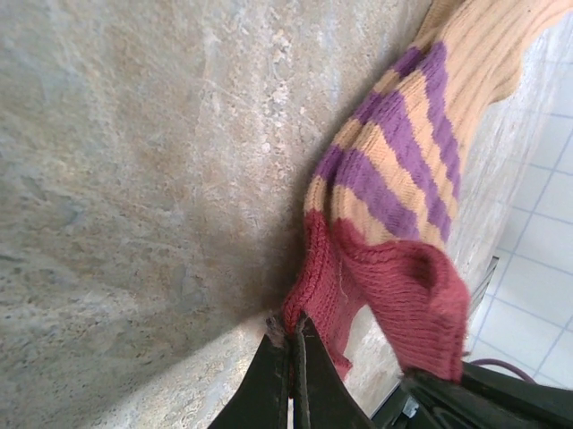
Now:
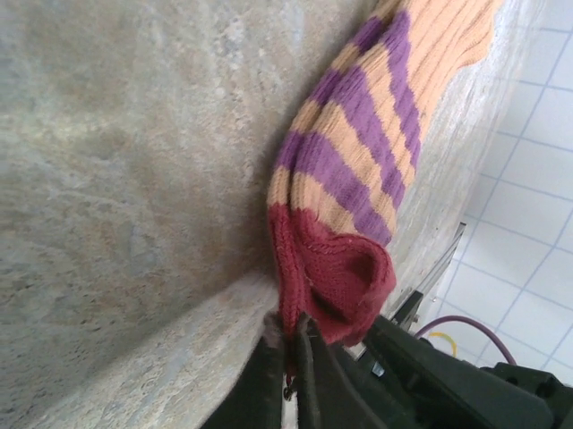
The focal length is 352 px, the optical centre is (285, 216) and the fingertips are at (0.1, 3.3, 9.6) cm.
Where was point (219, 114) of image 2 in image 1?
[264, 166]
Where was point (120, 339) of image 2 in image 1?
[167, 372]
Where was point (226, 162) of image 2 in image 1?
[268, 208]
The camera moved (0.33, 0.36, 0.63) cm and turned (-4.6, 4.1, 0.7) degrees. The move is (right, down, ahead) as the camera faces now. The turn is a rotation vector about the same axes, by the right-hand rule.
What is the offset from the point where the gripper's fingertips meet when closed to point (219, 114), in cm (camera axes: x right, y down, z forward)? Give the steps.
Same point in image 1: (264, 166)
Lens distortion: small
Corrected for the turn = (264, 166) rotated by (4.6, -4.1, -0.7) degrees = (237, 137)
Parallax in y = 137 − 114 = 23 px
Pixels from centre = 137 − 216 = -79 px
Depth = (focal length × move down − pixels from centre × move ahead) / parallax = (352 × 0.36 − (-79) × 0.63) / 23 = (126.72 − (-49.77)) / 23 = 176.49 / 23 = 7.7 cm
Right of the camera = (x − centre x) × depth / focal length = (219 − 285) × 7.7 / 352 = -1.4 cm
Down from the camera = (y − centre y) × depth / focal length = (114 − 216) × 7.7 / 352 = -2.2 cm
Offset = (right, down, depth) − fingertips = (-1.4, -2.2, 7.7) − (0.1, 3.3, 9.6) = (-1.5, -5.5, -1.9) cm
Between the fingers? no
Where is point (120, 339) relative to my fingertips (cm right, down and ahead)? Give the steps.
Same point in image 1: (167, 372)
Lens distortion: small
Corrected for the turn = (167, 372) rotated by (4.6, -4.1, -0.7) degrees = (144, 344)
Parallax in x = 144 − 120 = 24 px
Pixels from centre = 144 − 285 = -141 px
Depth = (focal length × move right − pixels from centre × move ahead) / parallax = (352 × 0.33 − (-141) × 0.63) / 24 = (116.16 − (-88.83)) / 24 = 204.99 / 24 = 8.5 cm
Right of the camera = (x − centre x) × depth / focal length = (120 − 285) × 8.5 / 352 = -4.0 cm
Down from the camera = (y − centre y) × depth / focal length = (339 − 216) × 8.5 / 352 = 3.0 cm
Offset = (right, down, depth) − fingertips = (-4.0, 3.0, 8.5) − (0.1, 3.3, 9.6) = (-4.1, -0.3, -1.1) cm
Between the fingers? maybe
